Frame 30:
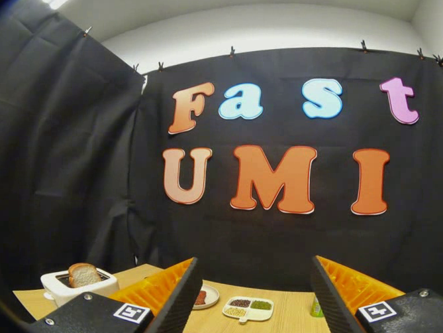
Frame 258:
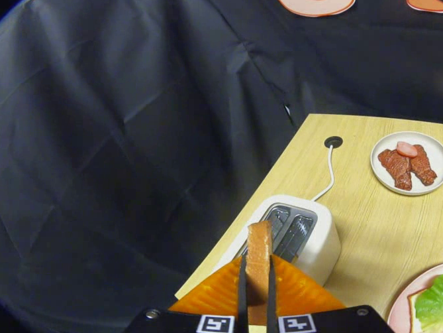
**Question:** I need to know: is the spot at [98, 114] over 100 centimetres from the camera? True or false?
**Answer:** False.

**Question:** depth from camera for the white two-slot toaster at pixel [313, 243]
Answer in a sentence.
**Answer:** The depth is 23.5 centimetres.

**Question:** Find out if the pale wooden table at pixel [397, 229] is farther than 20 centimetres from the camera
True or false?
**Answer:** True.

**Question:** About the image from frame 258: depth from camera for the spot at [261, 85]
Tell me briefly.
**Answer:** Roughly 91.0 centimetres from the viewpoint.

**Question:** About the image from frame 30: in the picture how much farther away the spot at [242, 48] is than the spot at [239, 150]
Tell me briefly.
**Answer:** Around 45.8 centimetres, I think.

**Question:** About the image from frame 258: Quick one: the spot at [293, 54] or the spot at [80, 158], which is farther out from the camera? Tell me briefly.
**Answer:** the spot at [293, 54]

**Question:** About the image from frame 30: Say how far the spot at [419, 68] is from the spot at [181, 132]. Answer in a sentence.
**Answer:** I get 162.3 centimetres.

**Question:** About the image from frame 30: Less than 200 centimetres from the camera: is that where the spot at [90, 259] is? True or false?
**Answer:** True.

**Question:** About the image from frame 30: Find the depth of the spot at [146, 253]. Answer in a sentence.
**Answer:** I'd estimate 118.7 centimetres.

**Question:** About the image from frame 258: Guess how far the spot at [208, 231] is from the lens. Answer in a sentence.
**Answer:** That's 93.9 centimetres.

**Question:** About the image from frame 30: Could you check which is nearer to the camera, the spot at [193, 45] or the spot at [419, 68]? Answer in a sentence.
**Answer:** The spot at [419, 68] is closer to the camera.

